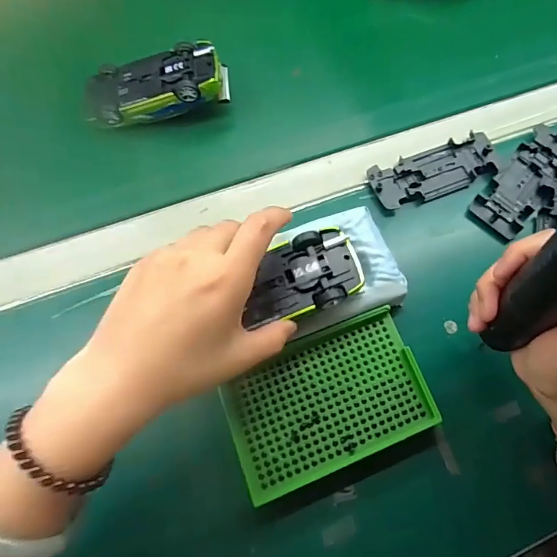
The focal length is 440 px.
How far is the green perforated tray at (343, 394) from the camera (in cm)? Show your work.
Edge pixels: (233, 444), (415, 360)
Physical span ≈ 14.6 cm
Span in the image = √((415 − 233)² + (444 − 360)²) = 200 px
Depth = focal length × physical span / span in the image = 440 × 14.6 / 200 = 32.1 cm
